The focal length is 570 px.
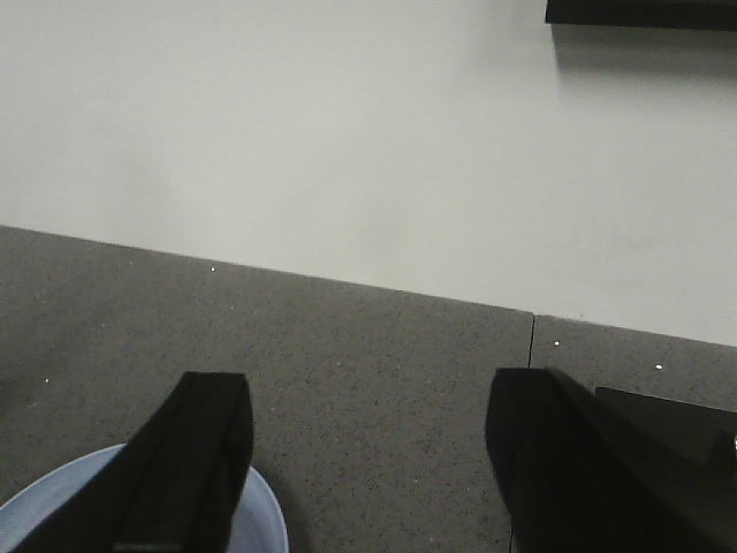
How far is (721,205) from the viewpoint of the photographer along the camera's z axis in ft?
1.723

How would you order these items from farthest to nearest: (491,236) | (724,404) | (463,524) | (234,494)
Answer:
(491,236) > (724,404) > (463,524) > (234,494)

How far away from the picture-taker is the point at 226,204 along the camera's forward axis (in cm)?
70.3

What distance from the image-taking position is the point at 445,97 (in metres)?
0.555

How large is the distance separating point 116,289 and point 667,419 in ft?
2.000

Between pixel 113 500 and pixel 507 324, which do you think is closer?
pixel 113 500

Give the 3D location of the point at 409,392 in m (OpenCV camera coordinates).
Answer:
(0.039, 0.125, 0.539)

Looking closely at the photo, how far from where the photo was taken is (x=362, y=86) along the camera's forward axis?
1.891ft

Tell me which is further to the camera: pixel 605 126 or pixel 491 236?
pixel 491 236

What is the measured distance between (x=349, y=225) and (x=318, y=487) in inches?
12.02

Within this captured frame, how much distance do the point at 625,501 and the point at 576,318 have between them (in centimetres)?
59.1

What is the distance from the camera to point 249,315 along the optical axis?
0.648m

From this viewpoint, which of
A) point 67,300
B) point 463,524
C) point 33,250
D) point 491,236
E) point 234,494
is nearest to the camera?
point 234,494

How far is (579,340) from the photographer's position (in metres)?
0.600

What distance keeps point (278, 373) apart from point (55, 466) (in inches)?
7.88

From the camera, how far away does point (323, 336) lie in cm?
61.1

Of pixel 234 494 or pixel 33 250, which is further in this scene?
pixel 33 250

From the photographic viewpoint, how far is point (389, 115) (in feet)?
1.909

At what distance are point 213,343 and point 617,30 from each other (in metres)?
0.484

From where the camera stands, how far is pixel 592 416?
9.0 centimetres

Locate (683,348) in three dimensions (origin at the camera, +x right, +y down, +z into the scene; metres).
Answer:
(0.322, 0.090, 0.588)

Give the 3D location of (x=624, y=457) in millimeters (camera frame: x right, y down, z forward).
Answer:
(35, 27, 79)

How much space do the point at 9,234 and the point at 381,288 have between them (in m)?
0.555
